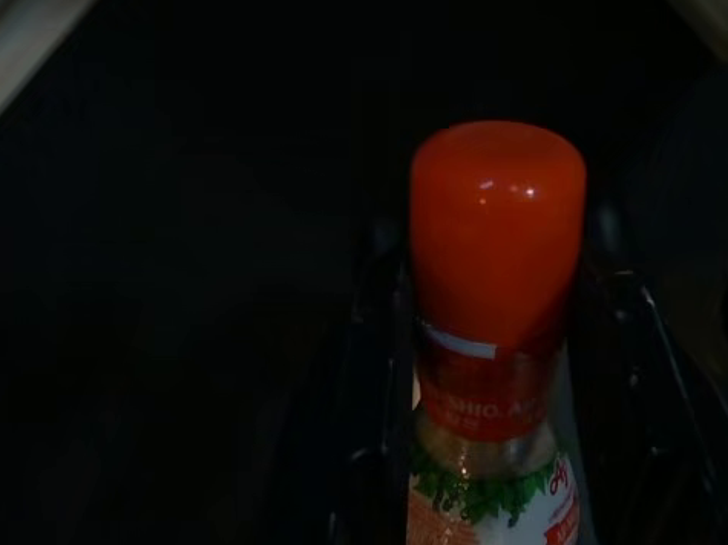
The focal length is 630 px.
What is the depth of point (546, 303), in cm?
8.9
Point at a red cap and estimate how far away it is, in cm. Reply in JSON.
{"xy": [498, 186], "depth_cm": 8.1}
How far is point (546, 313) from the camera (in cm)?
9.0
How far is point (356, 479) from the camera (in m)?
0.066
